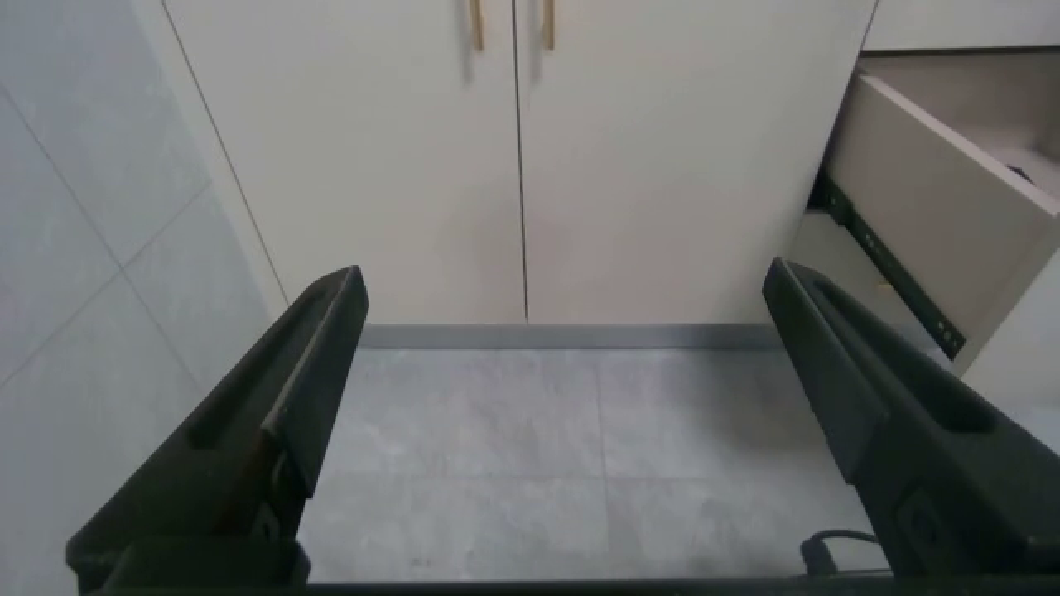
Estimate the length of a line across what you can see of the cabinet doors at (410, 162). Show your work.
Actual size ≈ 40.5 cm
Opposite edges: (229, 162), (517, 162)
Size in pixels = 517 - 229 = 288 px
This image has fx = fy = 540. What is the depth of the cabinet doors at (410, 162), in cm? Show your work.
Depth = focal length · actual size / size in pixels = 540 · 40.5 / 288 = 75.9 cm
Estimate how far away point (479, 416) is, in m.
0.948
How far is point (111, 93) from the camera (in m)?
0.584
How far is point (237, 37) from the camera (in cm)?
64.3
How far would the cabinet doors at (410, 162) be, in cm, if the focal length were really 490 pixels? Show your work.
Depth = focal length · actual size / size in pixels = 490 · 40.5 / 288 = 68.9 cm
